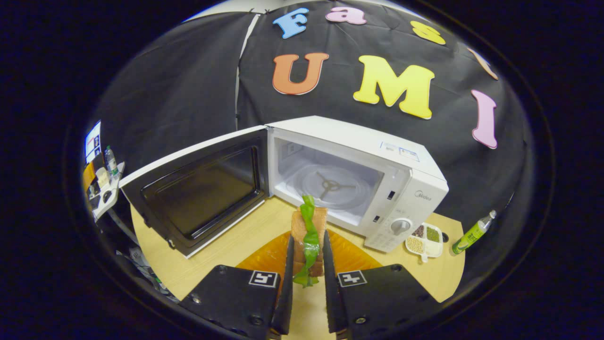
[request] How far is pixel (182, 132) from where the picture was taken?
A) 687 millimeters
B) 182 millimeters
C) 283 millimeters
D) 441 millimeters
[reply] A
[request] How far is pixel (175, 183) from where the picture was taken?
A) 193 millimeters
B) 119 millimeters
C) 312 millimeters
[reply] A
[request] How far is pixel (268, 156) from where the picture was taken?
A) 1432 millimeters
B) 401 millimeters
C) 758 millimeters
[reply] B
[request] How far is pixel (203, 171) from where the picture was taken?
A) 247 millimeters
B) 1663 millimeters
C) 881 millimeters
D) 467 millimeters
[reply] A
